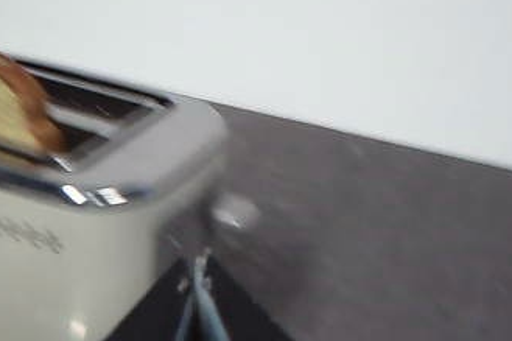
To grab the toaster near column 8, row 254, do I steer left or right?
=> Left, no doubt.
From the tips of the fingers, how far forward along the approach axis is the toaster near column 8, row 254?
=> Around 0.25 m forward.
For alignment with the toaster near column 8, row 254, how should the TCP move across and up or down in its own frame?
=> The gripper should go 0.11 m left and 0.14 m down.
